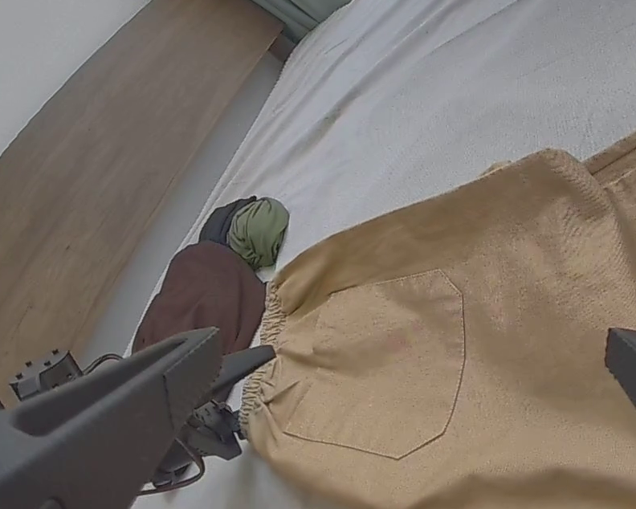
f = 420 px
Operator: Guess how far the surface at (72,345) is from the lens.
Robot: Close to 36.3 inches.
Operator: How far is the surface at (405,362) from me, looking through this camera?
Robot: The depth is 11.0 inches.
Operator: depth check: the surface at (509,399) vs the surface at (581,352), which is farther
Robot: The farther one is the surface at (509,399).
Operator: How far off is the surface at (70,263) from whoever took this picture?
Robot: I'd estimate 37.4 inches.
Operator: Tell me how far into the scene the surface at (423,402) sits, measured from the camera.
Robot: Maybe 9.8 inches.
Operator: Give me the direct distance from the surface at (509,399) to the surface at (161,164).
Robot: Approximately 42.4 inches.
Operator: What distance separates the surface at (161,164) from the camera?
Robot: That's 43.3 inches.
